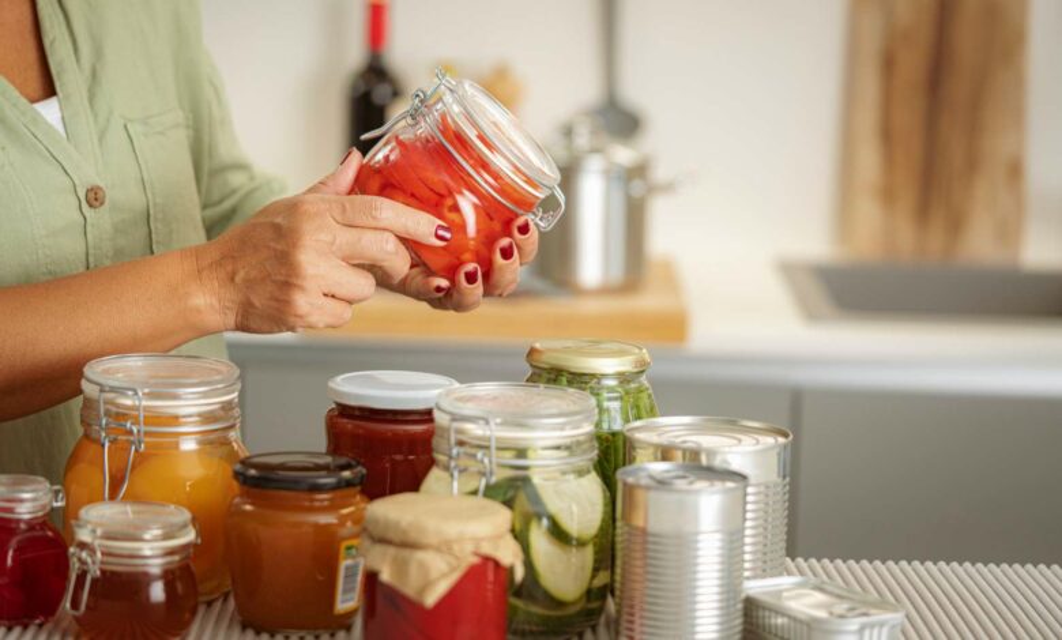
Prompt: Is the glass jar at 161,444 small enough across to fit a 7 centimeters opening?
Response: Nope

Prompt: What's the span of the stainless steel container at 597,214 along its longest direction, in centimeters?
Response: About 18.5 centimeters

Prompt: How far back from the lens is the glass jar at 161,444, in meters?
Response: About 1.354 meters

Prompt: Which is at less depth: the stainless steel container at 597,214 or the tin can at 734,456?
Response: The tin can

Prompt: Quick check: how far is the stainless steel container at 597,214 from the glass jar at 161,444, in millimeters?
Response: About 1260 millimeters

